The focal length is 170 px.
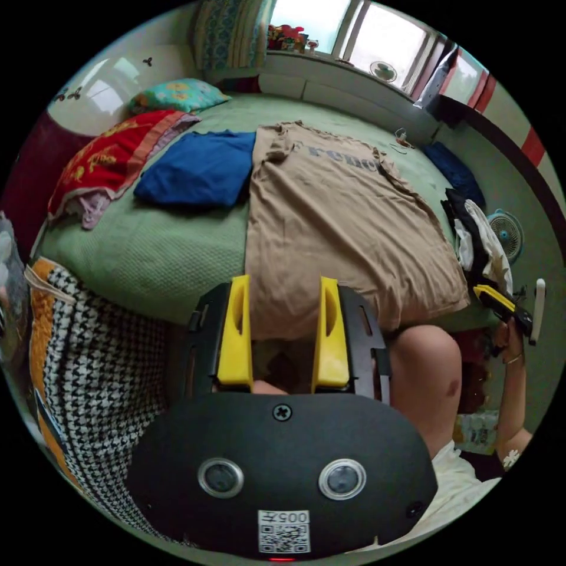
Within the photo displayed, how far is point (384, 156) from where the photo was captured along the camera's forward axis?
18.43 inches

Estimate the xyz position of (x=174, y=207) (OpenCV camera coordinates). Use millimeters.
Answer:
(-220, -154, 257)

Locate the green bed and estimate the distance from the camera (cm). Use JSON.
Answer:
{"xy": [147, 259], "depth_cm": 21.4}

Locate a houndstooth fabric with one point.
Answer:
(100, 377)

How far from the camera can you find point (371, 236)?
29.6 cm

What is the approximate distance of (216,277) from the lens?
23.3 cm

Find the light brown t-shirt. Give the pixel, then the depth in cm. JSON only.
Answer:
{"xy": [336, 218], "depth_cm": 29.3}

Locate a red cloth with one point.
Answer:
(112, 160)

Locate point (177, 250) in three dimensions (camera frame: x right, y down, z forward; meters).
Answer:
(-0.177, -0.057, 0.230)

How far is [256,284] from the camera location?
24.1 cm

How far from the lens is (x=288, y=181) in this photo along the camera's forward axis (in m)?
0.295

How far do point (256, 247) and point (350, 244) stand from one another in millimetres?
164

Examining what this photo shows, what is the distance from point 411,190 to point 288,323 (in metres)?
0.566

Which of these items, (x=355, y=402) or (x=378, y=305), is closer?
(x=355, y=402)

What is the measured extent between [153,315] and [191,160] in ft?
1.081

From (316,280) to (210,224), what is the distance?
20.5 centimetres

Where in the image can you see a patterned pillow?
(176, 95)

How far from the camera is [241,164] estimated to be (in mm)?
280

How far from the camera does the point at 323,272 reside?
0.859ft

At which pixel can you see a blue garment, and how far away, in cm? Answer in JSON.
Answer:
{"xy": [198, 168], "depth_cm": 25.6}

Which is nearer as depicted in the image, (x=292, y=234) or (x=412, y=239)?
(x=292, y=234)

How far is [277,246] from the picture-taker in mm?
261

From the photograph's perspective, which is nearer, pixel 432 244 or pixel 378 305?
pixel 378 305
